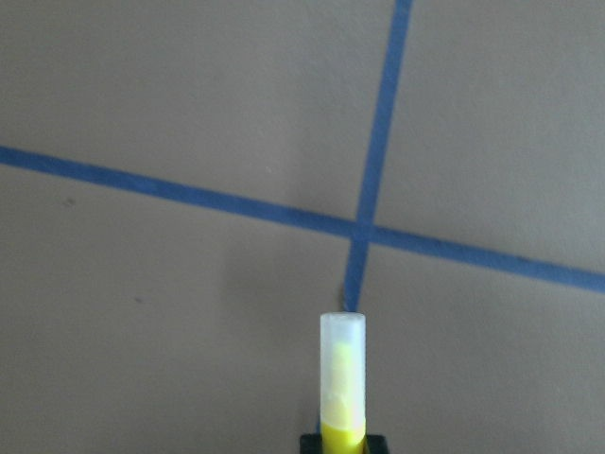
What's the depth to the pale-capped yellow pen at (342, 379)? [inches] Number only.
5.5
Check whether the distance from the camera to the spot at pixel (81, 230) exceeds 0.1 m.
Yes.
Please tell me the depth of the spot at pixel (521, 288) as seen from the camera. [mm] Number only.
238
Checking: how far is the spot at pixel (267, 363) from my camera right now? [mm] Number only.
230
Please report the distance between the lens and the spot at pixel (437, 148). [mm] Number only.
248
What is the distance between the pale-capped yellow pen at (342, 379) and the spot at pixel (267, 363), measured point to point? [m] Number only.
0.098
